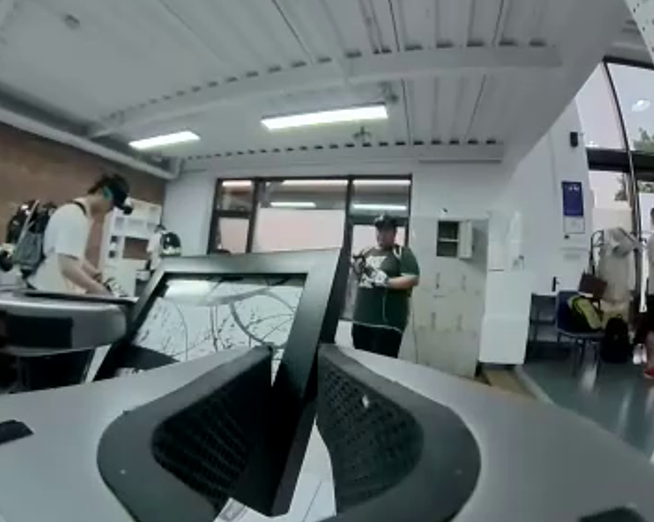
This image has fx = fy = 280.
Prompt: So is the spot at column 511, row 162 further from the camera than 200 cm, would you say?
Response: yes

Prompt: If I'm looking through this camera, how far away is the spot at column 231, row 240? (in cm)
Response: about 485.8 cm

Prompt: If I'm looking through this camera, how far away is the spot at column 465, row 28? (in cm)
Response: about 150.9 cm

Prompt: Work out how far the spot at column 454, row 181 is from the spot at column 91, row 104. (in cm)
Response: about 512.5 cm

